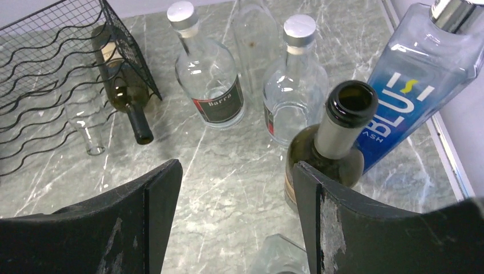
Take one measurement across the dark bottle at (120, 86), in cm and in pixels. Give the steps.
Real size ≈ 6.7 cm
Edge pixels: (107, 95), (137, 75)
Size in pixels = √((137 − 107)² + (95 − 75)²) = 36 px
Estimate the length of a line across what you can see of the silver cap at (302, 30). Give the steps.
Real size ≈ 3.1 cm
Edge pixels: (284, 30), (315, 31)
Size in pixels = √((315 − 284)² + (31 − 30)²) = 31 px
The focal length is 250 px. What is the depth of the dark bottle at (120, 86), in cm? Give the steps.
Depth = focal length × real size / size in pixels = 250 × 6.7 / 36 = 46.5 cm
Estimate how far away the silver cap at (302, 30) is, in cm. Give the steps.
Depth = focal length × real size / size in pixels = 250 × 3.1 / 31 = 25.0 cm
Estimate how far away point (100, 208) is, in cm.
7.6
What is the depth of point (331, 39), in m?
0.534
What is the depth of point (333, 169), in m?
0.212
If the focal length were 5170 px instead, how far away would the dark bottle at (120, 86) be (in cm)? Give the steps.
Depth = focal length × real size / size in pixels = 5170 × 6.7 / 36 = 962.2 cm
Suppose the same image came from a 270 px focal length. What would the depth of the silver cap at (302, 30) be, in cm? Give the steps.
Depth = focal length × real size / size in pixels = 270 × 3.1 / 31 = 27.0 cm
